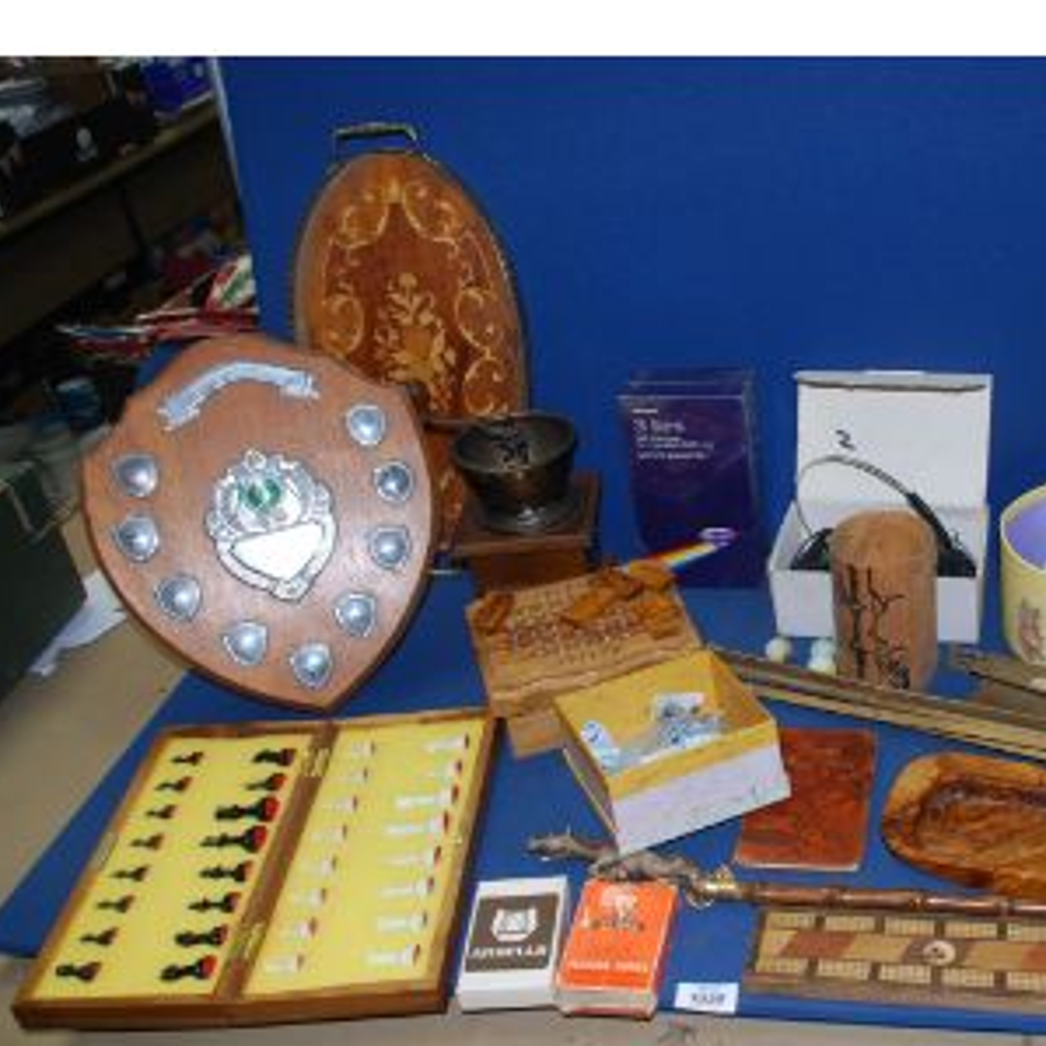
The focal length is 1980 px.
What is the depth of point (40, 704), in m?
1.62
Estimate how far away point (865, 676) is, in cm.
148.9
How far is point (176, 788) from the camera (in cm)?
143.7
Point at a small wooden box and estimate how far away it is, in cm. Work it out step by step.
Position in the image: (274, 879)
Edges: (15, 1002), (484, 785)
Size in pixels = √((484 - 15)² + (1002 - 785)²) = 517 px
True size ≈ 35.4 cm
Distance from the camera = focal length · true size / size in pixels = 1980 · 35.4 / 517 = 135.6 cm
